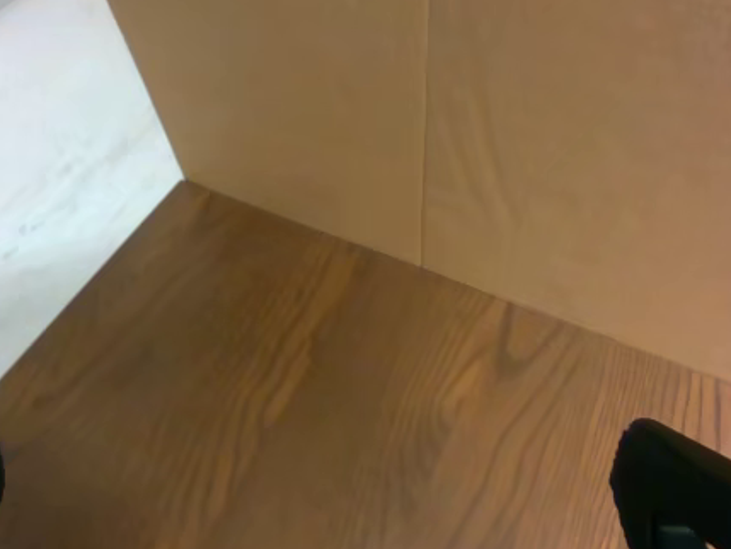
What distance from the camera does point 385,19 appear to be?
18.63 inches

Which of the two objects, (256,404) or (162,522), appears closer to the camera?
(162,522)

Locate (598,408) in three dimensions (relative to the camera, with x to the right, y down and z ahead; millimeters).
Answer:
(252, 146, 628)

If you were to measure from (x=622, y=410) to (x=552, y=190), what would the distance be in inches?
10.36

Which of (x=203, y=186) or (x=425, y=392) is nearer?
(x=425, y=392)

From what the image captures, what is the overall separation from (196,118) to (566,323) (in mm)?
540

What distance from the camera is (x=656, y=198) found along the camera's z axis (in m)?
0.493

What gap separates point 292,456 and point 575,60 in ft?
1.543

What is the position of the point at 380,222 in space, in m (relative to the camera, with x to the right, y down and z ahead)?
(0.018, -0.066, 0.709)

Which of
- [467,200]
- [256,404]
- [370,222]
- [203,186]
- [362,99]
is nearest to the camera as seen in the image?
[362,99]

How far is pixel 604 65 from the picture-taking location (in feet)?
1.382

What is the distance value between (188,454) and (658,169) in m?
0.547

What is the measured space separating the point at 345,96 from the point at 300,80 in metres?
0.053

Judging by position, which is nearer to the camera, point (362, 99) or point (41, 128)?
point (362, 99)

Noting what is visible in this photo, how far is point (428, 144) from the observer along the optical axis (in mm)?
565

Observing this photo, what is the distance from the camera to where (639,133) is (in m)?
0.452

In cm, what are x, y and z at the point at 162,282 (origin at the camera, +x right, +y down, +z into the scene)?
(-28.6, 1.1, 75.6)

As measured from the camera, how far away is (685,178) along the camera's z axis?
466mm

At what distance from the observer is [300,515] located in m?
0.575

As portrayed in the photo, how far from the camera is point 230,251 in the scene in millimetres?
781

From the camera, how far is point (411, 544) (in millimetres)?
556

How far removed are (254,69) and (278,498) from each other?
46.6 centimetres

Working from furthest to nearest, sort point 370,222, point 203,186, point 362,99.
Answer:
point 203,186 → point 370,222 → point 362,99
